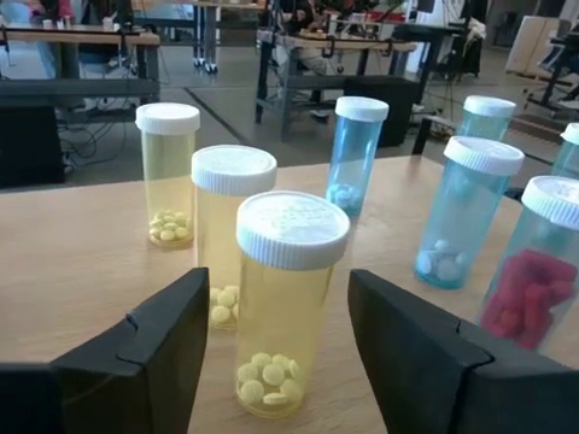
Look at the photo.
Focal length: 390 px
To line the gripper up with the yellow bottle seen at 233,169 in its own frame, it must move 3.0 centimeters up.
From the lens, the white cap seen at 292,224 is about 8.9 centimeters away.
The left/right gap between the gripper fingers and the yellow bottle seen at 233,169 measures 1.5 centimeters to the left.
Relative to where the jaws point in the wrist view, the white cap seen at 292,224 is 2.4 centimeters up.
